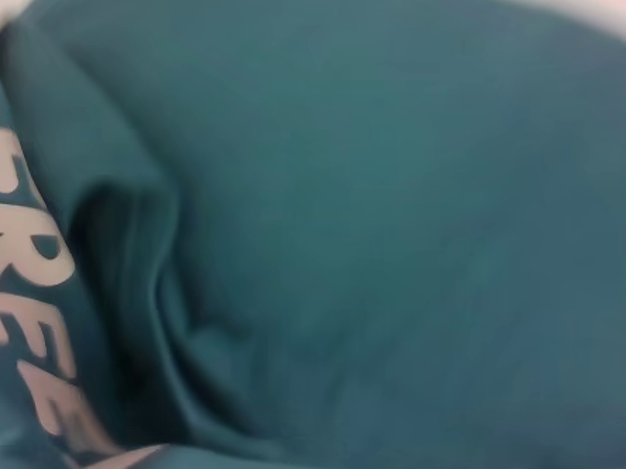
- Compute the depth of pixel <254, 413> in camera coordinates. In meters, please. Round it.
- ~0.38 m.
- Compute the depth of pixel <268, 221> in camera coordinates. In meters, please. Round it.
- ~0.42 m.
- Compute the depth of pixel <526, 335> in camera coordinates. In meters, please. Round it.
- ~0.37 m.
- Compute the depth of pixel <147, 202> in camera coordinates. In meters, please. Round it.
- ~0.43 m.
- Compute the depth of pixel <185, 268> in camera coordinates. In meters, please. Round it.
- ~0.42 m.
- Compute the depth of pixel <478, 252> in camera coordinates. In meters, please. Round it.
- ~0.39 m.
